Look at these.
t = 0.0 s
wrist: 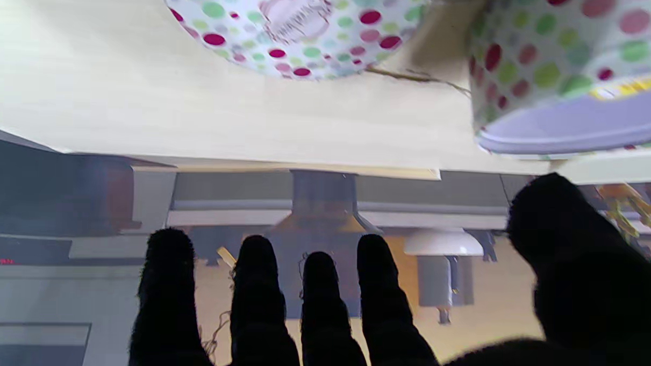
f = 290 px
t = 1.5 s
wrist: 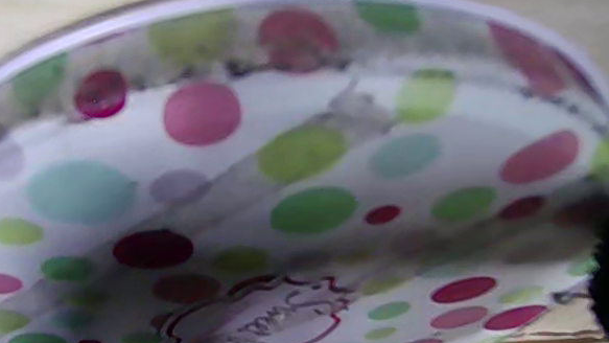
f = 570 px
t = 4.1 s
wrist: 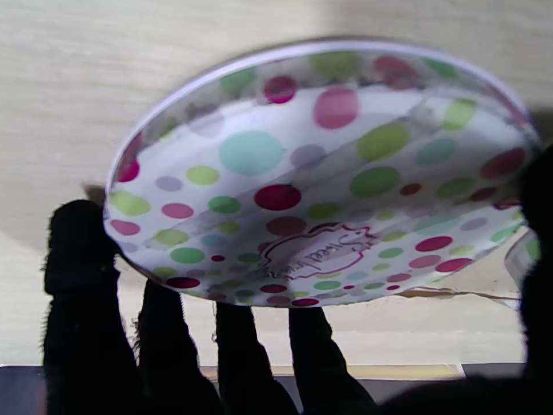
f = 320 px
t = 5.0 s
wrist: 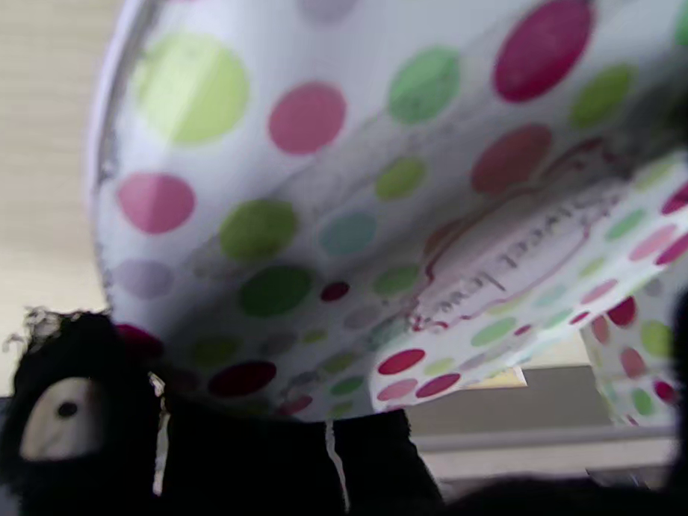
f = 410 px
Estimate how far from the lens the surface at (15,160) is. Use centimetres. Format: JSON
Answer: {"answer_cm": 9.0}
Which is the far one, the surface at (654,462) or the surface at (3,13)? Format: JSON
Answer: {"answer": "surface at (654,462)"}
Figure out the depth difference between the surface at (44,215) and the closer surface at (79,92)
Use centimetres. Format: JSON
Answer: {"answer_cm": 3.7}
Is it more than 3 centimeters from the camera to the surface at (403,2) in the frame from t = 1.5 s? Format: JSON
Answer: {"answer": true}
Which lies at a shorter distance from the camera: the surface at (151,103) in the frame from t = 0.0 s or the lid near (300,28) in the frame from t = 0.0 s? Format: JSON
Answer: {"answer": "lid near (300,28) in the frame from t = 0.0 s"}
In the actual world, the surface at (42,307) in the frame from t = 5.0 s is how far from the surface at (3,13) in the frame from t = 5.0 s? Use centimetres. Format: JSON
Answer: {"answer_cm": 16.8}
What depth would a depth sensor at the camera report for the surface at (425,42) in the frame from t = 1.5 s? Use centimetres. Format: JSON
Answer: {"answer_cm": 5.9}
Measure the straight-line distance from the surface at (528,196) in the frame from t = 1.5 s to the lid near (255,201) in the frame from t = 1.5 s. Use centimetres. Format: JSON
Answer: {"answer_cm": 3.4}
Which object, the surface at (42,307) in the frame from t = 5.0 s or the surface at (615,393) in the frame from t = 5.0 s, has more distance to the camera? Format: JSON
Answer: {"answer": "surface at (42,307) in the frame from t = 5.0 s"}
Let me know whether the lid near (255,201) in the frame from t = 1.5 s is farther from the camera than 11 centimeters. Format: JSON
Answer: {"answer": false}
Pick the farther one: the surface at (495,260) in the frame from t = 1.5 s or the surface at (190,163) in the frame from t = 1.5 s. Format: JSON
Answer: {"answer": "surface at (495,260) in the frame from t = 1.5 s"}
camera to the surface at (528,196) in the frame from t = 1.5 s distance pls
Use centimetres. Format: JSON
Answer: {"answer_cm": 7.7}
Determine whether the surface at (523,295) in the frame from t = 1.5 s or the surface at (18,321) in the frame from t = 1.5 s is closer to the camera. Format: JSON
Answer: {"answer": "surface at (18,321) in the frame from t = 1.5 s"}
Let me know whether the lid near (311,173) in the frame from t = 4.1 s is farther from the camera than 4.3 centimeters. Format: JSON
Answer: {"answer": true}
